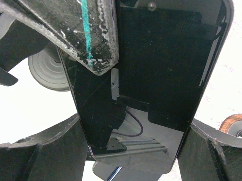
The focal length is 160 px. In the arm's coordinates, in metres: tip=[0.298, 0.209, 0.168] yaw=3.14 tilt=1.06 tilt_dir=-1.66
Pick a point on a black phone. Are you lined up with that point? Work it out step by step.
Black phone: pixel (155, 64)
Where the gripper would land if lowered vertically: (131, 109)
Error right in the picture ≈ 0.000 m
Error up in the picture ≈ 0.016 m
Picture right, in the arm's axes = (cos(yaw), sin(yaw)) = (cos(3.14), sin(3.14)) = (-1.000, 0.002)
Picture up, in the arm's axes = (-sin(yaw), cos(yaw)) = (-0.002, -1.000)
Move = error right * picture right + error up * picture up = 0.000 * (-1.000, 0.002) + 0.016 * (-0.002, -1.000) = (0.000, -0.016) m
Target = tip + move = (0.298, 0.209) + (0.000, -0.016) = (0.298, 0.193) m
Length of the move = sqrt(0.000^2 + (-0.016)^2) = 0.016 m
Lined up (within 0.02 m)? 0.016 < 0.02, so yes
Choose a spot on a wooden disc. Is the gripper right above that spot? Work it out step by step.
Wooden disc: pixel (228, 122)
Where the gripper would land if lowered vertically: (131, 109)
Error right in the picture ≈ 0.213 m
Error up in the picture ≈ -0.018 m
Picture right, in the arm's axes = (cos(yaw), sin(yaw)) = (cos(3.14), sin(3.14)) = (-1.000, 0.002)
Picture up, in the arm's axes = (-sin(yaw), cos(yaw)) = (-0.002, -1.000)
Move = error right * picture right + error up * picture up = 0.213 * (-1.000, 0.002) + (-0.018) * (-0.002, -1.000) = (-0.213, 0.018) m
Target = tip + move = (0.298, 0.209) + (-0.213, 0.018) = (0.085, 0.227) m
Length of the move = sqrt((-0.213)^2 + 0.018^2) = 0.214 m
Lined up (within 0.02 m)? 0.214 >= 0.02, so no
